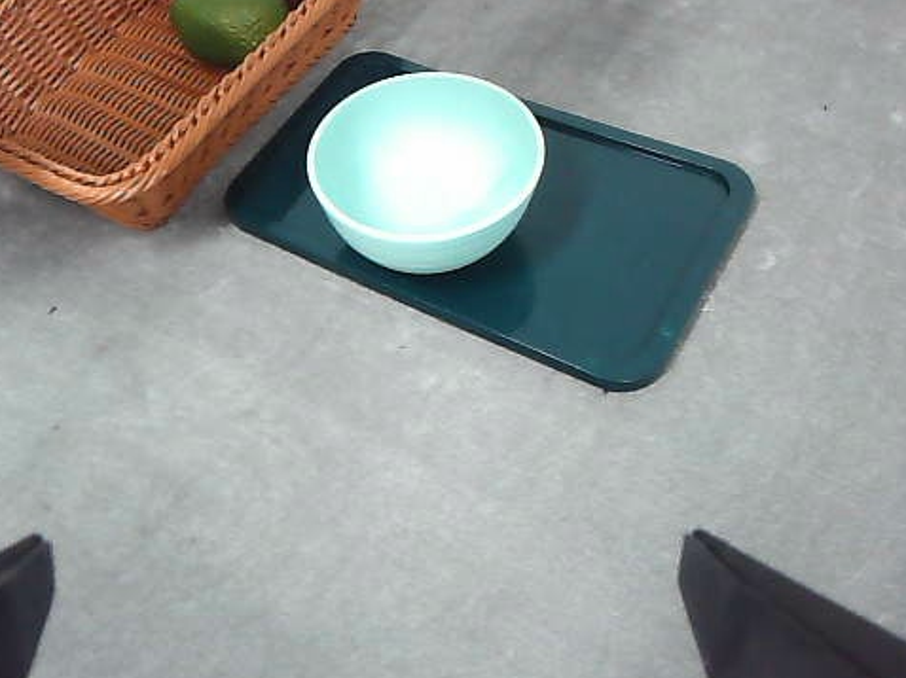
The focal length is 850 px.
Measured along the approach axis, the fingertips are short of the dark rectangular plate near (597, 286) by 0.32 m.
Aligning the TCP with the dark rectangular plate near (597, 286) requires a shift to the right.
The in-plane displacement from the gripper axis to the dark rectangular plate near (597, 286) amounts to 0.12 m right and 0.06 m down.
